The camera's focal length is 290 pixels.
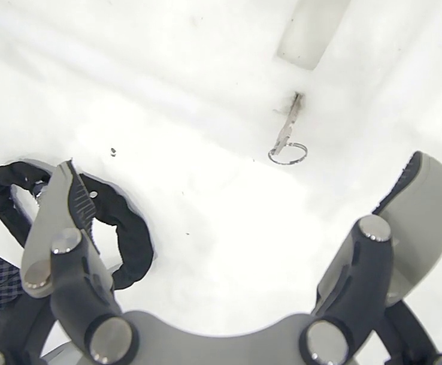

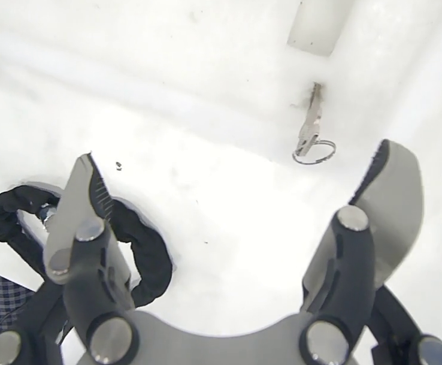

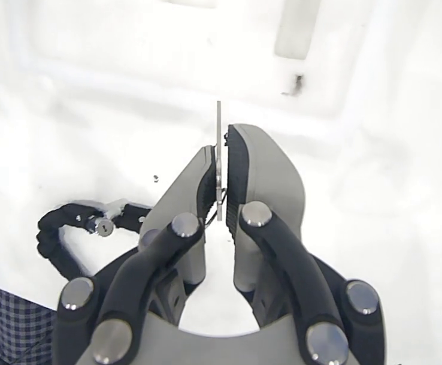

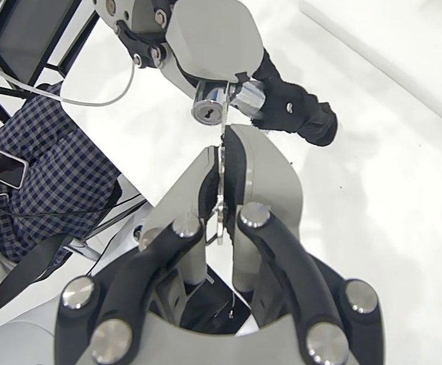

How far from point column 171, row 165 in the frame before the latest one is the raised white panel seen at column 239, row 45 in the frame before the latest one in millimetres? 144 millimeters
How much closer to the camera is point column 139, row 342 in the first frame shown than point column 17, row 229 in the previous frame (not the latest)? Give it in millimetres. 368 millimeters
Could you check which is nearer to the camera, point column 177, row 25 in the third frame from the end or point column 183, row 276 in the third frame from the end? Point column 177, row 25 in the third frame from the end
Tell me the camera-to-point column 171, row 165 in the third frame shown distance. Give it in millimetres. 299 millimeters
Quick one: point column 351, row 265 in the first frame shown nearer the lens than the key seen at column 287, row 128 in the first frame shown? Yes
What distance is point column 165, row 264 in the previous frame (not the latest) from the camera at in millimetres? 81 millimeters
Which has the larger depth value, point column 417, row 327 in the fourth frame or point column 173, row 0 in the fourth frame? Point column 417, row 327 in the fourth frame
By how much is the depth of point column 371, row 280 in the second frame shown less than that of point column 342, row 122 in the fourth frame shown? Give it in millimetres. 318 millimeters
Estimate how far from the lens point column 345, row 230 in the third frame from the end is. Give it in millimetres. 80 millimeters
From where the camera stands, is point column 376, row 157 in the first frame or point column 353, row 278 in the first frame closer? Point column 353, row 278 in the first frame
